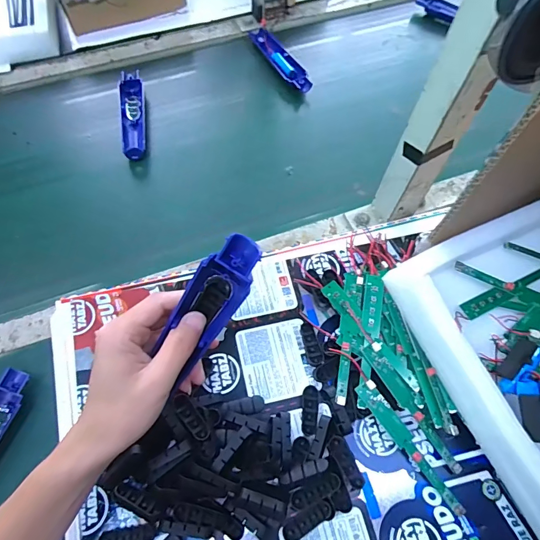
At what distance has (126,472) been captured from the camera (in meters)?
0.38

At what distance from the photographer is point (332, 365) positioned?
1.397 feet

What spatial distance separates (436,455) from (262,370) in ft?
0.62

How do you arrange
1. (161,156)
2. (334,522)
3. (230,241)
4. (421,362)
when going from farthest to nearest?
(161,156) → (421,362) → (334,522) → (230,241)

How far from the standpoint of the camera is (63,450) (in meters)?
0.28

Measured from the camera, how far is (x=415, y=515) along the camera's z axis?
0.37 m

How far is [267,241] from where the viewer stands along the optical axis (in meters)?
0.51

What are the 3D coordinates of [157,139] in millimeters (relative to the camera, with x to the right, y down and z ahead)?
(-174, -199, 610)

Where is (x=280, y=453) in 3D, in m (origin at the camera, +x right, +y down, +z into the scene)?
(0.009, 0.169, 0.370)

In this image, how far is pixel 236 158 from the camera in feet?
2.16

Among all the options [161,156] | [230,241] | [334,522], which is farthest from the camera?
[161,156]

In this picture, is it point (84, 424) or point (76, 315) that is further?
point (76, 315)

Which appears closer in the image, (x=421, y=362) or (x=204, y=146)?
(x=421, y=362)

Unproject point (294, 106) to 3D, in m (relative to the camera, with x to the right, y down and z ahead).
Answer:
(0.039, -0.268, 0.661)

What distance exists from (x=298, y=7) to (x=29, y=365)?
735 mm

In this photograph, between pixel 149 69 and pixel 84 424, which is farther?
pixel 149 69

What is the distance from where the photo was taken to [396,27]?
0.74 metres

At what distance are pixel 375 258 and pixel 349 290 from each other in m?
0.06

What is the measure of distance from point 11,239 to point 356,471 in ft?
1.74

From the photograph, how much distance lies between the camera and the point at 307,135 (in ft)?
2.19

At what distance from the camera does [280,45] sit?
0.68 meters

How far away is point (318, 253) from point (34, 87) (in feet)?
1.74

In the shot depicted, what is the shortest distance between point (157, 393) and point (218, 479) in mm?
125
